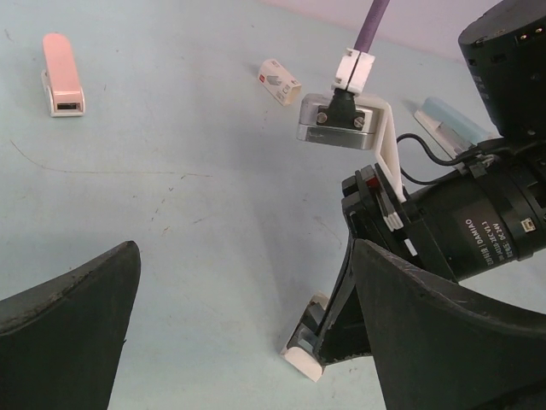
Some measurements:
> Between point (380, 102) and point (386, 337), which is further from where the shot was taken? Tell me briefly.
point (380, 102)
> For this image, determine the depth of point (74, 280). Tell me briefly.
Point (74, 280) sits about 9.7cm away.
> Which is further off, point (310, 183) or point (486, 69)? Tell me briefly.
That would be point (310, 183).
> I'd like to know the distance between point (294, 80) and point (109, 37). Tell me briefly.
21.8cm or so.
> What's the distance to point (109, 37) from the camera position? Tell me briefly.
Somewhere near 40.1cm.
> How far off is point (386, 337) from point (380, 102)? Tell me briefly.
They're about 11.5cm apart.
